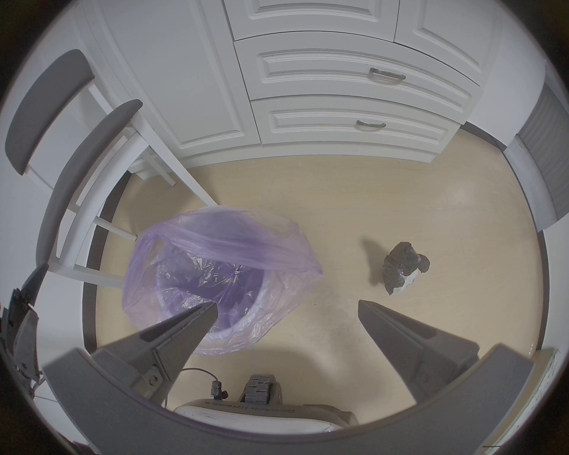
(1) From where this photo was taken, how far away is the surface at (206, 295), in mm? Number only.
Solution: 255
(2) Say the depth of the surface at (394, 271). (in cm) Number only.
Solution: 31.5
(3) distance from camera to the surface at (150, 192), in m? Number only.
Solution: 0.649
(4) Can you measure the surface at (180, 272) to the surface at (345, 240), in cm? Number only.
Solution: 44.4
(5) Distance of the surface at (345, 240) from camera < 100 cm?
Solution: yes
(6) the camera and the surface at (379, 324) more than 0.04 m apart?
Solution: yes
